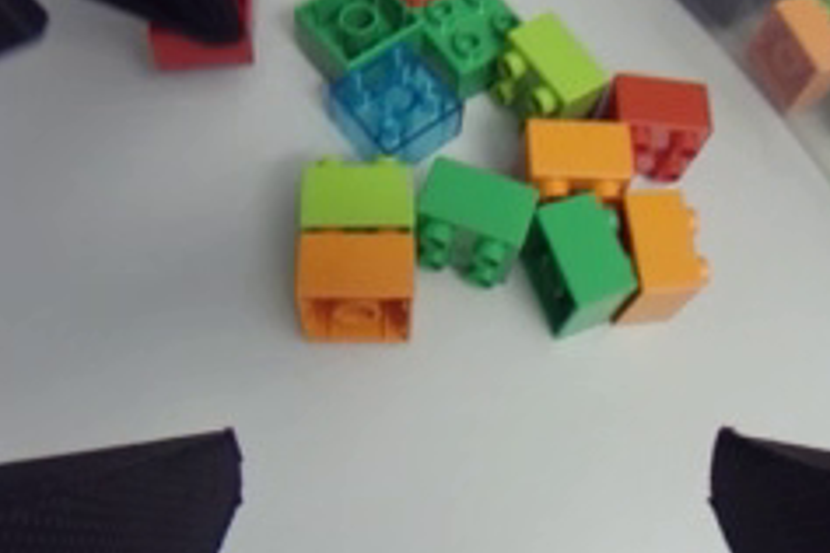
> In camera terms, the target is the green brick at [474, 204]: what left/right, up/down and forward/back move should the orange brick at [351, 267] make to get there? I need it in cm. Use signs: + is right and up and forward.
+3.2, +1.7, +1.3
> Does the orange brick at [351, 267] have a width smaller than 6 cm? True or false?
true
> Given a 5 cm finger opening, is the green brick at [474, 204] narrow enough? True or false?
true
